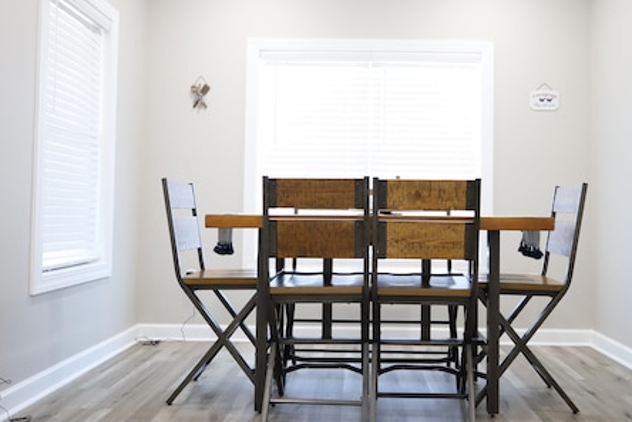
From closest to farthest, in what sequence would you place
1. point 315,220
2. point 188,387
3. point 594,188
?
point 315,220 → point 188,387 → point 594,188

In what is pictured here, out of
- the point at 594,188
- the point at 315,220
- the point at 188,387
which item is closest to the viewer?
the point at 315,220

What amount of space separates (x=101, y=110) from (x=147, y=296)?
132 cm

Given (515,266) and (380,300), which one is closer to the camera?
(380,300)

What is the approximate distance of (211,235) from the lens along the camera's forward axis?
432cm

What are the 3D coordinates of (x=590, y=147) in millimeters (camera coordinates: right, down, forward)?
(1885, -440, 4126)

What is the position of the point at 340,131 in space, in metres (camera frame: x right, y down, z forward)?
(0.18, -0.56, 4.32)

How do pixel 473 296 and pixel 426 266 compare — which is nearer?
pixel 473 296

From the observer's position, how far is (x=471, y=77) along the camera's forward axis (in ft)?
14.0

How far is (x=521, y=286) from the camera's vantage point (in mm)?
2651

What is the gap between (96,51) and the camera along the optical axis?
3664mm

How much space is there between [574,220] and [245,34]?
2.62 m

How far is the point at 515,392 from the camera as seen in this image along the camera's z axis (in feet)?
9.59

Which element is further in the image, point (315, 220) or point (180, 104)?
point (180, 104)

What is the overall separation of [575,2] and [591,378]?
2570 millimetres

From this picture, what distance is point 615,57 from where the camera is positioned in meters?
3.75

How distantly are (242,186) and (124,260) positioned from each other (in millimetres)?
891

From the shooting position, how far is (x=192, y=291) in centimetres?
285

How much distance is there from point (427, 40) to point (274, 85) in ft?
3.66

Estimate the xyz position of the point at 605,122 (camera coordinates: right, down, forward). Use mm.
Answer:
(1888, -575, 3898)

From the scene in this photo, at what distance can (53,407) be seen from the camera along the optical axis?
2788mm

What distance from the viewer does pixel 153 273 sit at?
432 cm

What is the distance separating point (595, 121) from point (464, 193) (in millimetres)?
2158
